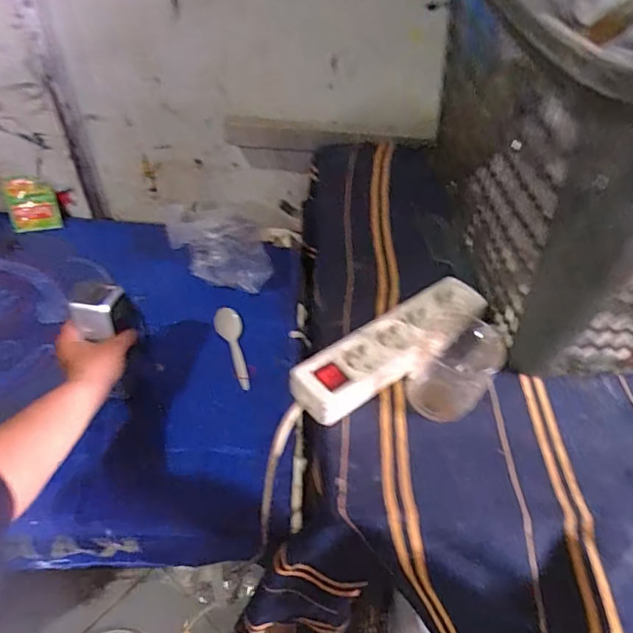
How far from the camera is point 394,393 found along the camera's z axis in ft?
1.559

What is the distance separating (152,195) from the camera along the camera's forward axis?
911 millimetres

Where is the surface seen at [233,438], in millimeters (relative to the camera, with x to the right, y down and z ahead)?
(-108, 160, 626)

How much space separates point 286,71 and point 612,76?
563 millimetres

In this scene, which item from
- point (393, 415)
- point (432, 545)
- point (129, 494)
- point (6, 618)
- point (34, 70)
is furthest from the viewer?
point (6, 618)

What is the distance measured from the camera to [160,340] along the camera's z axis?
72.4 cm

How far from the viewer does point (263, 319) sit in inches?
29.94

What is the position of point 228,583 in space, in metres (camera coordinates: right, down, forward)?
(-0.207, 0.631, 1.105)

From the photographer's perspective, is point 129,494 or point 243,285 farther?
point 243,285

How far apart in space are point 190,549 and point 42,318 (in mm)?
408

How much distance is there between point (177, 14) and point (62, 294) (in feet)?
1.421

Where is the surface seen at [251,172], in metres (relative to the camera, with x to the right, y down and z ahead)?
(-0.115, -0.252, 0.898)

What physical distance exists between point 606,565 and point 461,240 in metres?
0.394

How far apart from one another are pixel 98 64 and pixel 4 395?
0.503 metres

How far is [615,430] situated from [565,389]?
0.060 metres

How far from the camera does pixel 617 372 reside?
500 mm

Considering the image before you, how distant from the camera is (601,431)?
0.471 metres

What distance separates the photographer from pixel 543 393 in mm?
493

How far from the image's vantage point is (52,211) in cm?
87.8

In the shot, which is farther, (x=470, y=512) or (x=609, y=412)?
(x=609, y=412)

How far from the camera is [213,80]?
0.790 meters

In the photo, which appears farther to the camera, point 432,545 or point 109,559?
point 109,559

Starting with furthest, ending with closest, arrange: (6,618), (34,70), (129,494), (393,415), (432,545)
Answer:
(6,618)
(34,70)
(129,494)
(393,415)
(432,545)
